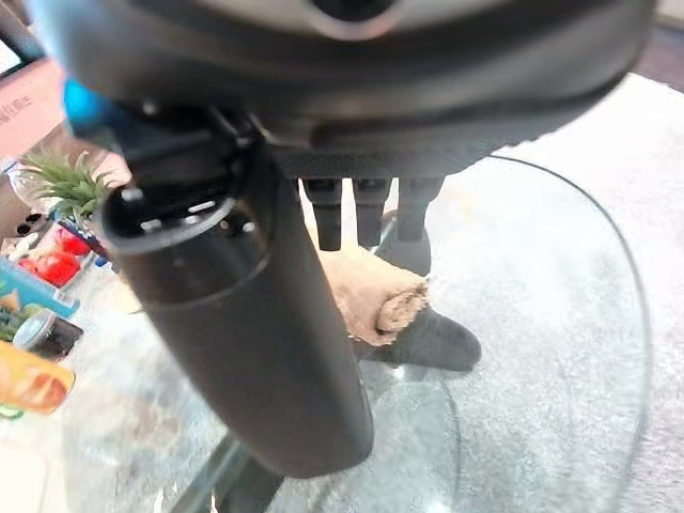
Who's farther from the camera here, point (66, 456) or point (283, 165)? Point (66, 456)
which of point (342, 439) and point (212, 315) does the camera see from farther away Point (342, 439)
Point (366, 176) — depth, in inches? Around 3.1 in
